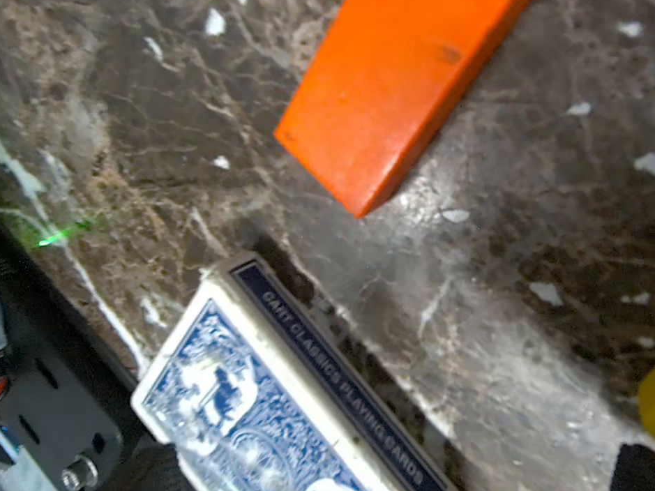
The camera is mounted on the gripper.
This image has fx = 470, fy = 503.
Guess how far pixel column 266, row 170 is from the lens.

13.6 cm

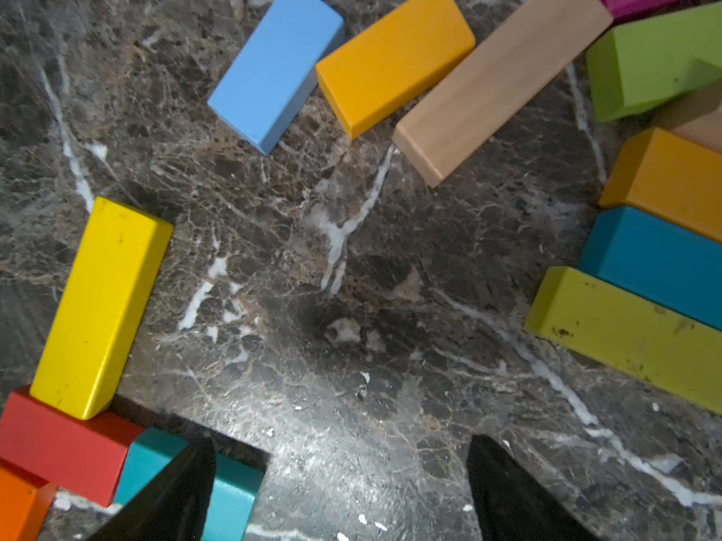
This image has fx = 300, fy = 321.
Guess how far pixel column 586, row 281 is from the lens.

13.3 cm

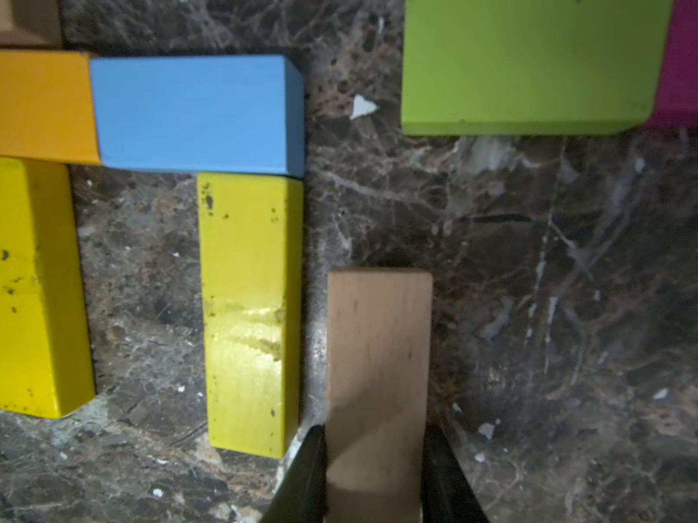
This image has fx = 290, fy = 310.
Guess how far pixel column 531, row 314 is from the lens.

9.2 cm

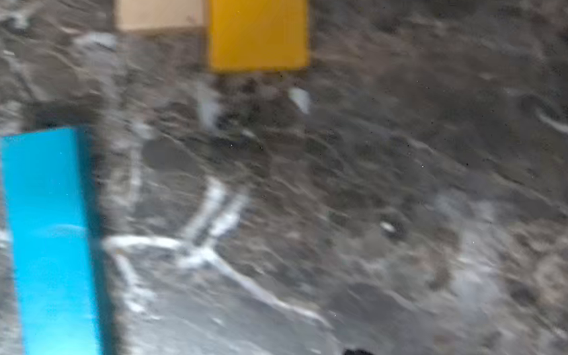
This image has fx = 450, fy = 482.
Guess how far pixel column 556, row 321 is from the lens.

17.6 cm

